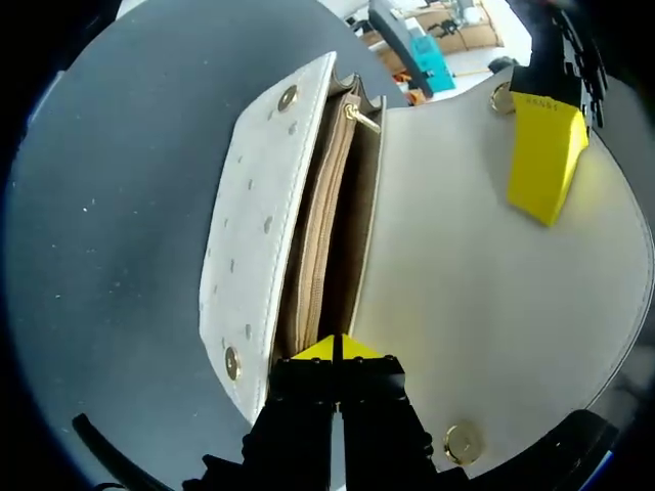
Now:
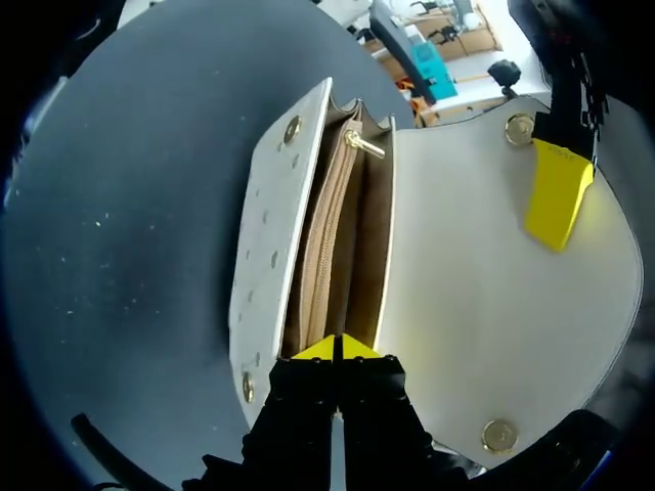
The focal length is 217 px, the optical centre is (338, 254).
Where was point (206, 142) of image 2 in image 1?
[191, 128]
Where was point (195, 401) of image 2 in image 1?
[176, 385]
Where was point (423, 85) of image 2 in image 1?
[420, 77]
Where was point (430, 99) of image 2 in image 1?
[427, 92]
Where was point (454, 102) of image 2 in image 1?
[451, 95]
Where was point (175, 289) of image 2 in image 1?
[157, 272]
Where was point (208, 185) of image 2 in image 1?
[191, 170]
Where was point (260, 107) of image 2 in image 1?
[246, 94]
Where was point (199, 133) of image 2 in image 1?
[184, 120]
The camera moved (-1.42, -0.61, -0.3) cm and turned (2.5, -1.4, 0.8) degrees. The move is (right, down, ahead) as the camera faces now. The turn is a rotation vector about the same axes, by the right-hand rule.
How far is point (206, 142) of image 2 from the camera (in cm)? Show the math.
Same point in image 1: (191, 128)
Lens distortion: too large to triangulate
Depth ≈ 15.5 cm
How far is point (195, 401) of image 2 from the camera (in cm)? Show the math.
Same point in image 1: (176, 385)
Lens distortion: too large to triangulate
Depth ≈ 13.2 cm
